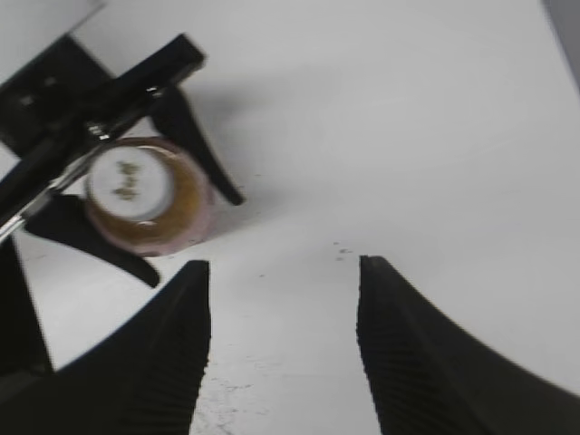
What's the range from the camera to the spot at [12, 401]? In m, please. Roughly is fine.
About 0.06 m
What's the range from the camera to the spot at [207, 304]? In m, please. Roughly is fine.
About 0.11 m
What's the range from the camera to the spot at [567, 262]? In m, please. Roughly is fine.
About 0.43 m
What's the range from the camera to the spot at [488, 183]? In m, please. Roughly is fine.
About 0.43 m
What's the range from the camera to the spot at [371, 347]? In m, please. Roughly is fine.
About 0.11 m
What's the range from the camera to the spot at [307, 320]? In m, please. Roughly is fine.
About 0.39 m
